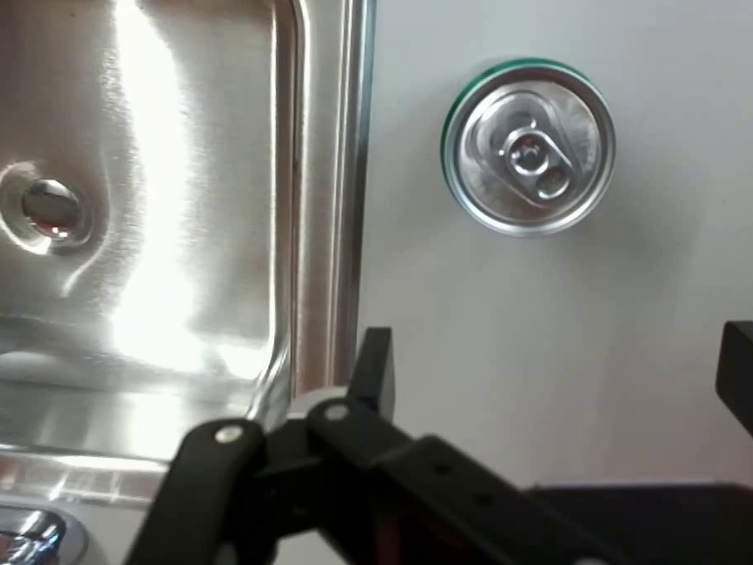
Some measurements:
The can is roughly eight centimetres across.
